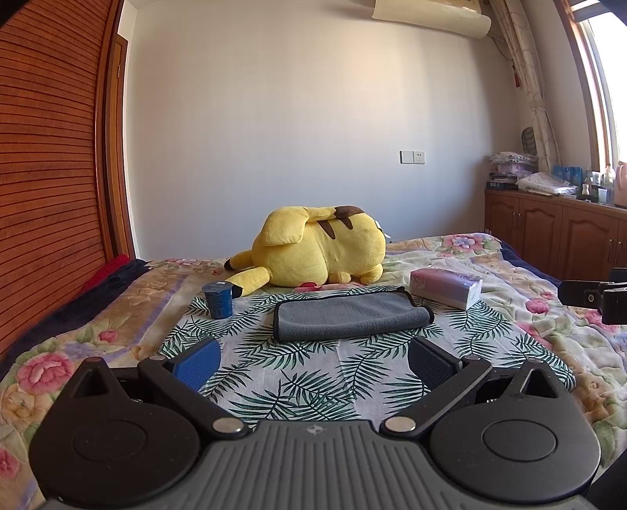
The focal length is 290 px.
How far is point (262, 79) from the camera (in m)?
1.514
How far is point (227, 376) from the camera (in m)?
0.391
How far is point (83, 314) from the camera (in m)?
0.520
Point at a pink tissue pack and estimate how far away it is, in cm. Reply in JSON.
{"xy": [453, 289], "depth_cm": 57.1}
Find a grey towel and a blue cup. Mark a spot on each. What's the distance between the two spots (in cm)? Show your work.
Grey towel: at (377, 312), depth ≈ 56.1 cm
Blue cup: at (218, 296), depth ≈ 57.1 cm
Difference across the image ≈ 32.0 cm
Depth difference = 57.1 - 56.1 = 1.0 cm
Total distance = √(difference across the image² + depth difference²) = √(32.0² + 1.0²) = 32.0 cm
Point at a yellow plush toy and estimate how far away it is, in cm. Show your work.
Pixel: (301, 245)
Opposite edges: (300, 207), (308, 282)
Apparent size = √((308 - 300)² + (282 - 207)²) = 75 px
Real size ≈ 21.2 cm
Depth = focal length × real size / apparent size = 290 × 21.2 / 75 = 82.0 cm
